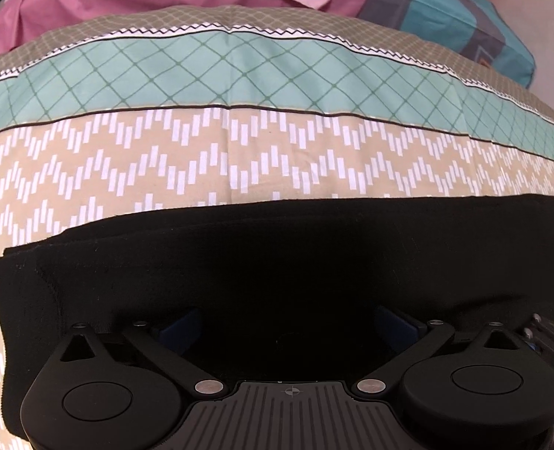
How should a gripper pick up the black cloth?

Pinch an edge and lift gently.

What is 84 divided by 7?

84 divided by 7 is 12.

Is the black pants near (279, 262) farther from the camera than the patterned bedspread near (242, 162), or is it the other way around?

the patterned bedspread

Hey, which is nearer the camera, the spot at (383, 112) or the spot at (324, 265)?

the spot at (324, 265)

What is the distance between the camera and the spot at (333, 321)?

138 mm

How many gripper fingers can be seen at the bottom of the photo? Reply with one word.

Two

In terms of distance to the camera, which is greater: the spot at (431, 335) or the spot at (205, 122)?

the spot at (205, 122)

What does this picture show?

A folded black piece of fabric lies on a patterned cover with teal and beige bands, with a dark gripper in front of it.

